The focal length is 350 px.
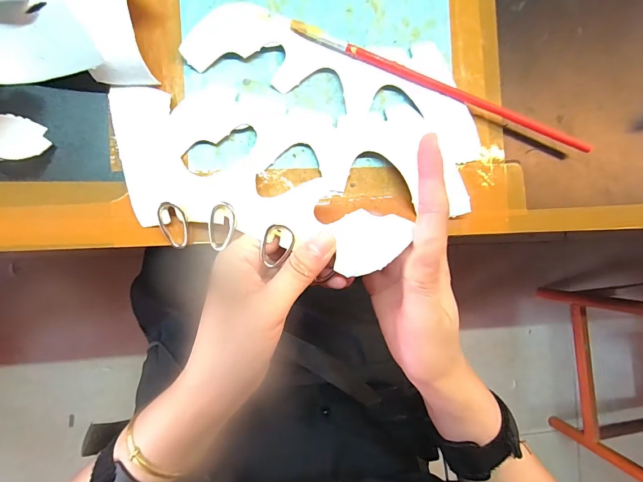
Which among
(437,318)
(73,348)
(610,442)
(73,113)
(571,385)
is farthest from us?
(610,442)

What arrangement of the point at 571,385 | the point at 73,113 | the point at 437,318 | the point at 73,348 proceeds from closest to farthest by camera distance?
the point at 437,318
the point at 73,113
the point at 73,348
the point at 571,385

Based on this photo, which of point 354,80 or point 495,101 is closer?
point 354,80

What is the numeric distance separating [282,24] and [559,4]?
0.790ft

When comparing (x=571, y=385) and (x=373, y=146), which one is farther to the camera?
(x=571, y=385)

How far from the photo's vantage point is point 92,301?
0.95m

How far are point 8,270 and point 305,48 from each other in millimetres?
1036

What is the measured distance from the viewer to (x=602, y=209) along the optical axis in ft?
0.96

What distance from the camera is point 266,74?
254 mm

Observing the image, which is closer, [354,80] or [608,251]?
[354,80]

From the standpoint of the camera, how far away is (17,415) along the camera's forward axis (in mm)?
898

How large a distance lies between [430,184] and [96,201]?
0.22 meters

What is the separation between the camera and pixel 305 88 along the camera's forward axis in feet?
0.85

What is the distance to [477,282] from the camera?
1.12 meters

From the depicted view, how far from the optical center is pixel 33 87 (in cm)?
23.3

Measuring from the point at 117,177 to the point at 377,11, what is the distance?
0.23m

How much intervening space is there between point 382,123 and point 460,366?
0.586 feet

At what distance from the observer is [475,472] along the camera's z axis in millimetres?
247

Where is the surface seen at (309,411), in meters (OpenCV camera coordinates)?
(-0.012, 0.169, 0.344)

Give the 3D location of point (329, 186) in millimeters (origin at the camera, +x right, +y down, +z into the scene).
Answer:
(6, -40, 257)

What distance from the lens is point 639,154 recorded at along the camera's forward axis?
304mm

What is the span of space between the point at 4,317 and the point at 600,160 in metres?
1.25

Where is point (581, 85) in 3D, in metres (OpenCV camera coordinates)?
(0.221, -0.133, 0.296)
